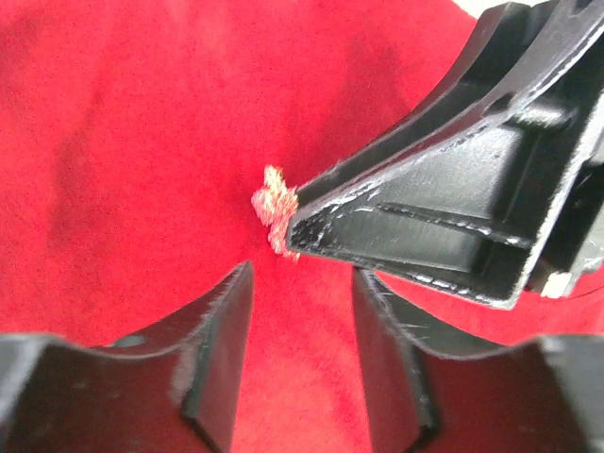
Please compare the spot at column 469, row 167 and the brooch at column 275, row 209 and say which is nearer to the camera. The spot at column 469, row 167.
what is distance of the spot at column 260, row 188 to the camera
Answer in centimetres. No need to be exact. Approx. 19 centimetres.
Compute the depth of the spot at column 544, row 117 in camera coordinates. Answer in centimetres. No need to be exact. Approx. 11 centimetres.
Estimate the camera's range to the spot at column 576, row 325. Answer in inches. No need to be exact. Approx. 10 inches.
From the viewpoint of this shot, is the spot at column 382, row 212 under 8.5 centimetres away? No.
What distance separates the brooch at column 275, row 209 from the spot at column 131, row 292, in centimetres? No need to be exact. Approx. 7 centimetres.
